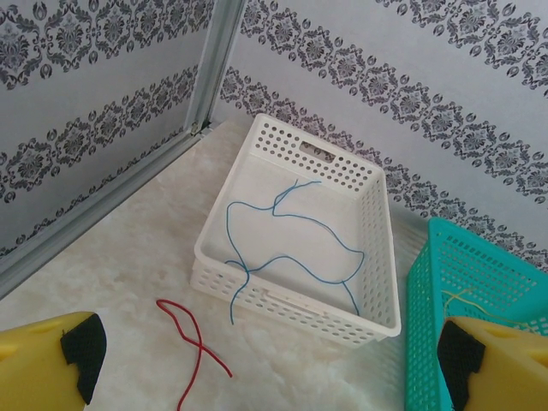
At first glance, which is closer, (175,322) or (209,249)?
(175,322)

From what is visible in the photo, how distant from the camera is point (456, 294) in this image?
1.888 feet

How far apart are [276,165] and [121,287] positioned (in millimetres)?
358

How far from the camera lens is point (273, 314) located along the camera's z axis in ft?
1.36

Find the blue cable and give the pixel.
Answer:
(291,232)

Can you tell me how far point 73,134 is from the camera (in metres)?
0.40

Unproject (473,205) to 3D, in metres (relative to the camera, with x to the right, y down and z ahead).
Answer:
(0.370, -0.004, 0.601)

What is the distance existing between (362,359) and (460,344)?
0.40 meters

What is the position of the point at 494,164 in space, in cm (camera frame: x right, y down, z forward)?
(37.3, -7.2, 55.0)

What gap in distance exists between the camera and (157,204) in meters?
0.48

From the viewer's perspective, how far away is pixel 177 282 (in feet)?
1.36

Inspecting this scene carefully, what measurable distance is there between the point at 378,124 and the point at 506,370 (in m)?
0.56

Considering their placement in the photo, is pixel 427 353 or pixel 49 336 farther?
pixel 427 353

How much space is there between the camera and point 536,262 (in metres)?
0.62

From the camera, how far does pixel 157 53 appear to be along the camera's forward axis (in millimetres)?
469

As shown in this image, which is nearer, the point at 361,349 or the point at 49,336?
the point at 49,336

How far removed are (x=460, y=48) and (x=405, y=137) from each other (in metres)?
0.15

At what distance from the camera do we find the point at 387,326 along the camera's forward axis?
0.40 m
